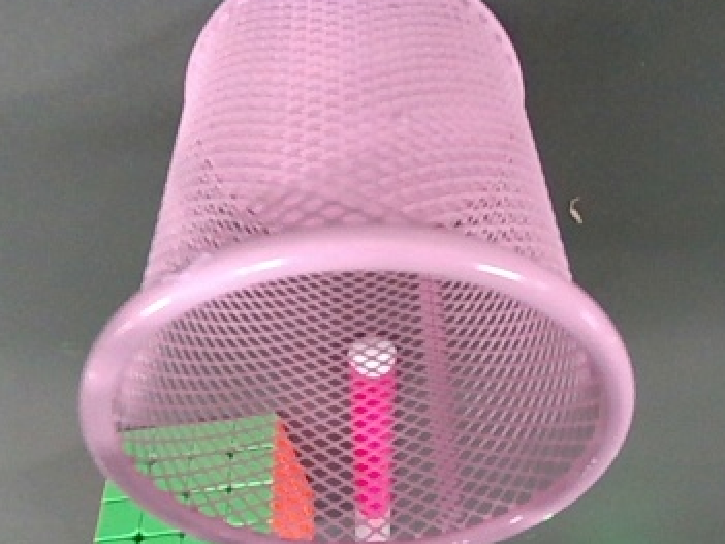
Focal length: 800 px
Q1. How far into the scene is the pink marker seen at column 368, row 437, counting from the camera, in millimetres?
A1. The pink marker seen at column 368, row 437 sits about 177 millimetres away.

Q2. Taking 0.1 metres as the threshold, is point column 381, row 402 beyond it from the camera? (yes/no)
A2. yes

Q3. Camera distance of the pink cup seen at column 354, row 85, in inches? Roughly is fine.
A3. It's 5 inches away.

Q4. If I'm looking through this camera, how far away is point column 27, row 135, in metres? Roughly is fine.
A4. Looks like 0.20 metres.

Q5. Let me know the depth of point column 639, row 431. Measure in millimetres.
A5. The camera is 295 millimetres from point column 639, row 431.

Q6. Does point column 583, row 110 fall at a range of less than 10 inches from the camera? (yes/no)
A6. yes

